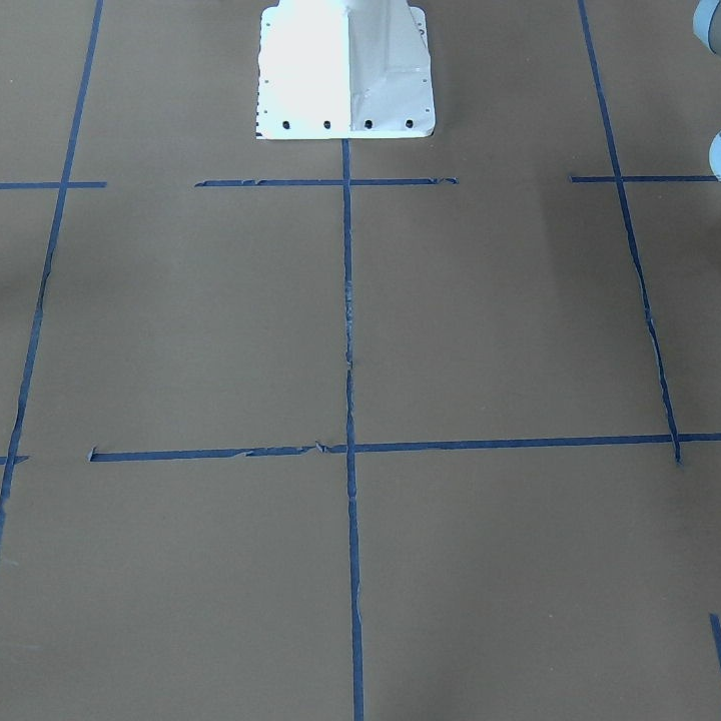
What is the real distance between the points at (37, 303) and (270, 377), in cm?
32.0
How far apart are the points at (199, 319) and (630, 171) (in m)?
0.66
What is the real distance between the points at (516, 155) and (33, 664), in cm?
88.8
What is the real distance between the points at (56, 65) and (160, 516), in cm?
73.3
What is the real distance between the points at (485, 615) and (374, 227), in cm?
52.8
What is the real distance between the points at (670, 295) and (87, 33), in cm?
96.7
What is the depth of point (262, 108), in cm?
102.7
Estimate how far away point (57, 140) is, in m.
1.00
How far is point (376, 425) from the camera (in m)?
0.85
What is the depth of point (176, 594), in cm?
76.1
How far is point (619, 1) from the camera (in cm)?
118.0
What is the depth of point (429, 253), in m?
0.95
